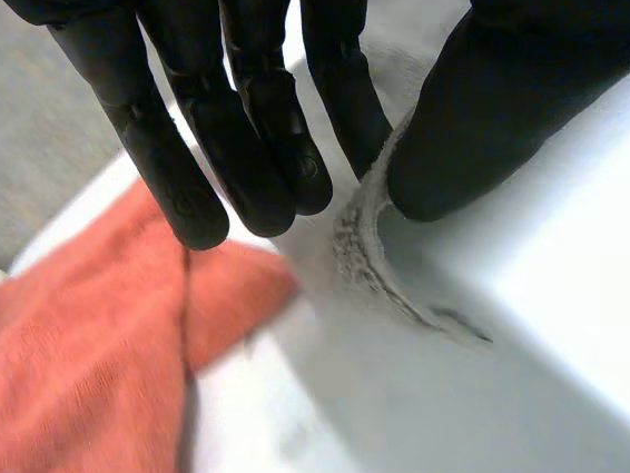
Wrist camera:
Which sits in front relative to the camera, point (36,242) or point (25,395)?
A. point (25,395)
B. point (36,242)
A
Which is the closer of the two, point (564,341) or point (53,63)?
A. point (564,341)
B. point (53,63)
A
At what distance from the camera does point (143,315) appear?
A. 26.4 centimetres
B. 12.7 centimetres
A
